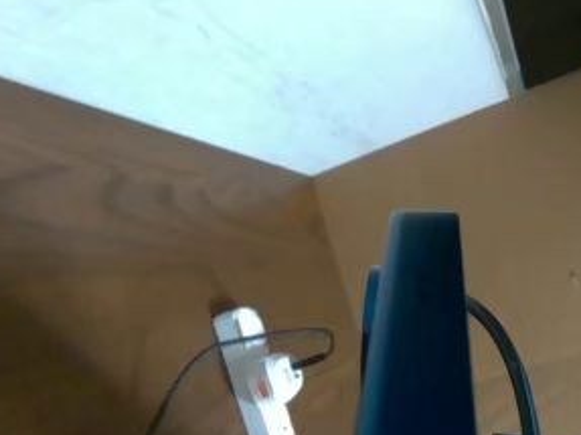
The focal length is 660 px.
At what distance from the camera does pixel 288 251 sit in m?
0.95

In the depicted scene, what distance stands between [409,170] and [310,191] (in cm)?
17.3

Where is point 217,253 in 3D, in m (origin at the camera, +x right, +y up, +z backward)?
(-0.079, -0.043, -0.773)

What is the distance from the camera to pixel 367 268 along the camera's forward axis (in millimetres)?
1084

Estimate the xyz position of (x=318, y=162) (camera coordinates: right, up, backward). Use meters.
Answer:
(0.049, 0.086, -1.073)

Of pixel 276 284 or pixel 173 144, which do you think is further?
pixel 276 284

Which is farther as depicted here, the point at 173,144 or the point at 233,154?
the point at 233,154

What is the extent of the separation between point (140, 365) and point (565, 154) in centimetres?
68.3

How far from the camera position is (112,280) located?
592mm

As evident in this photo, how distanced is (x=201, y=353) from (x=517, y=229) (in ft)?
1.77

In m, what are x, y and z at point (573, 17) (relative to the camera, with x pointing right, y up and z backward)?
(0.425, 0.303, -0.955)

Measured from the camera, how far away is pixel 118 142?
0.68m

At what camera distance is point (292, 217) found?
1016mm

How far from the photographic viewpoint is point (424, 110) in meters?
0.94

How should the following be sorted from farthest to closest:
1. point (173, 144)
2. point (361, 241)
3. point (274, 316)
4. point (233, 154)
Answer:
1. point (361, 241)
2. point (233, 154)
3. point (274, 316)
4. point (173, 144)

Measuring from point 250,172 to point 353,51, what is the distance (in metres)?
0.29

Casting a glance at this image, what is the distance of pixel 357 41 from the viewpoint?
65.8 cm

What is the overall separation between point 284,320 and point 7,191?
1.359 feet

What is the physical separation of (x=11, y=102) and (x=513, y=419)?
78.3cm

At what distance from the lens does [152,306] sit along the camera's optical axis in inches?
24.78

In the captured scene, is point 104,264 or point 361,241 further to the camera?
point 361,241

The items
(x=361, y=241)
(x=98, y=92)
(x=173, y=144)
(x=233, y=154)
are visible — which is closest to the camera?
(x=98, y=92)

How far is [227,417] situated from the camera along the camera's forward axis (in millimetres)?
665
